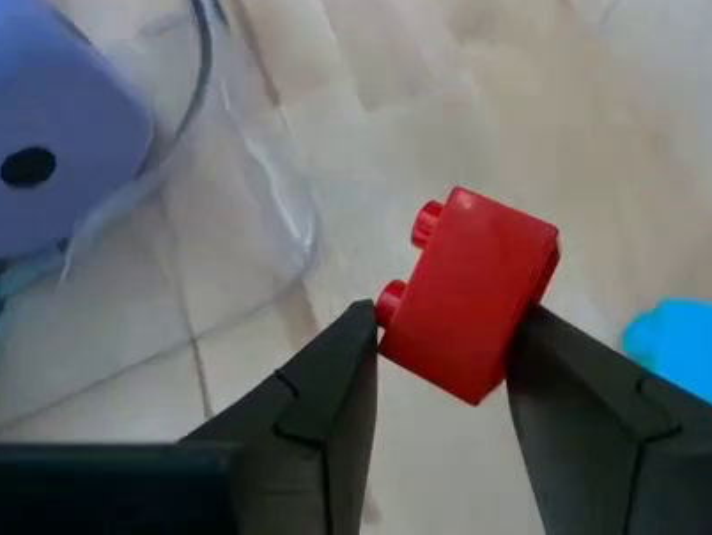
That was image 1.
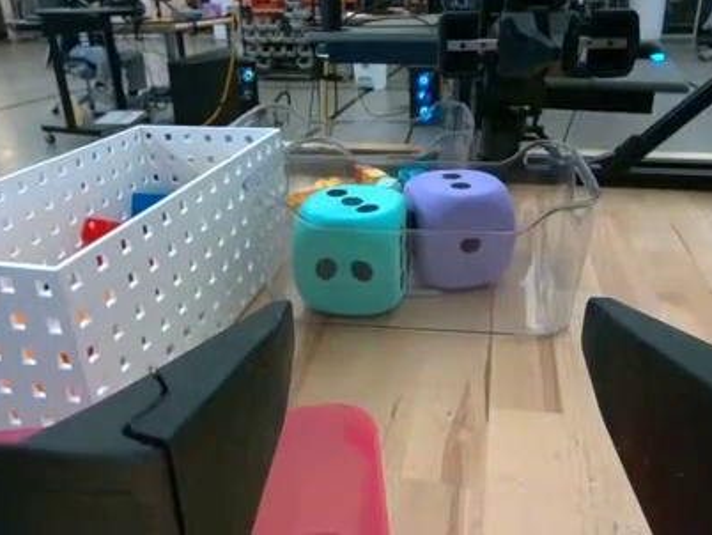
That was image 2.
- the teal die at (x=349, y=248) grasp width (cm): 8.4
